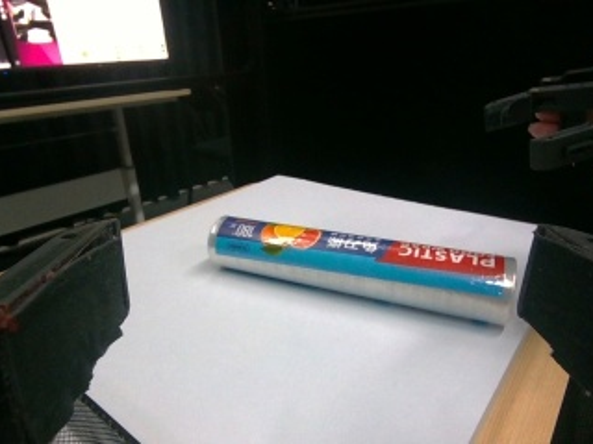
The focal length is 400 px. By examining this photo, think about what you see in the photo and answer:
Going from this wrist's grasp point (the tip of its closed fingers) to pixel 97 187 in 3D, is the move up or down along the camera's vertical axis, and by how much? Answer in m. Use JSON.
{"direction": "up", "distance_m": 0.190}

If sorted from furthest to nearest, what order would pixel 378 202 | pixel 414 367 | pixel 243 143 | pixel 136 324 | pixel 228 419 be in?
pixel 243 143, pixel 378 202, pixel 136 324, pixel 414 367, pixel 228 419

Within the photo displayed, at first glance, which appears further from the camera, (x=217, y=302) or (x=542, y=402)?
(x=217, y=302)

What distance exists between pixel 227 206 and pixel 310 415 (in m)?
0.442

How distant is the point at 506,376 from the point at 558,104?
0.227 m

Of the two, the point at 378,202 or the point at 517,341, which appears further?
the point at 378,202

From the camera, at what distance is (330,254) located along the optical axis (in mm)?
392

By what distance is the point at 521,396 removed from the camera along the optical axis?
289 mm

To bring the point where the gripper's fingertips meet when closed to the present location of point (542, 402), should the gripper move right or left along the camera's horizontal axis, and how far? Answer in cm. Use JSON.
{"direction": "right", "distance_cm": 16.5}

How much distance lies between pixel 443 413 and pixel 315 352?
0.106 meters

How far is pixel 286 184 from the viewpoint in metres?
0.771

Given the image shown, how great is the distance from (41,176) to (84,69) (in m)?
0.626

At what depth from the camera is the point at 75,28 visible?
184.6 cm

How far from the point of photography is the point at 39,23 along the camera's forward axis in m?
1.786

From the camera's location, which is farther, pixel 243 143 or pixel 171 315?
pixel 243 143

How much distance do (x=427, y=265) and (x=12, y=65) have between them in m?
2.142

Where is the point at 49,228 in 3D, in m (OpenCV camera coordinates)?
(-1.477, 0.039, 2.349)

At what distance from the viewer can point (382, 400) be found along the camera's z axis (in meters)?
0.286

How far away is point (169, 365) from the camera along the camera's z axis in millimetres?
326

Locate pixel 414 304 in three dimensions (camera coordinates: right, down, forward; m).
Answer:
(0.107, 0.075, 0.371)

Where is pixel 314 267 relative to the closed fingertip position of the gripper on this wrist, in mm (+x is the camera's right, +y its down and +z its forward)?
(11, 37, 286)

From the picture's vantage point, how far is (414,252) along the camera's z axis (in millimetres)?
367

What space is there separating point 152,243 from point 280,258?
22.4 cm

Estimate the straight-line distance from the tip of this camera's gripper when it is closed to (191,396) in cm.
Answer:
23.3

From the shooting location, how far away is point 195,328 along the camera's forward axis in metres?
0.369

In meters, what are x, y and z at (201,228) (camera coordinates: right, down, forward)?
(-0.140, 0.009, 0.585)

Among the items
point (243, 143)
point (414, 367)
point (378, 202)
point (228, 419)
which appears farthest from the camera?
point (243, 143)
